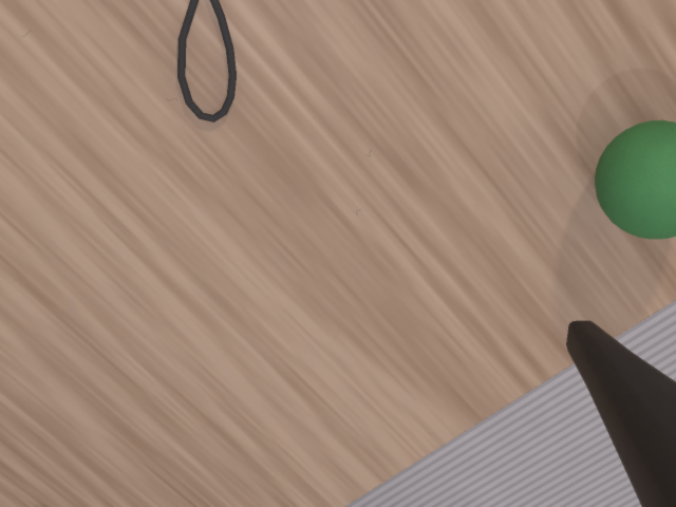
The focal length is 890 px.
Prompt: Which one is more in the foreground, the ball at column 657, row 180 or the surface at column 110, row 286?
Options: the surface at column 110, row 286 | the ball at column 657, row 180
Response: the ball at column 657, row 180

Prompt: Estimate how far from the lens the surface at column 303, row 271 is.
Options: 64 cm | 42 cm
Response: 42 cm

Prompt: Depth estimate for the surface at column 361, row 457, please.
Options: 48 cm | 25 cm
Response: 48 cm

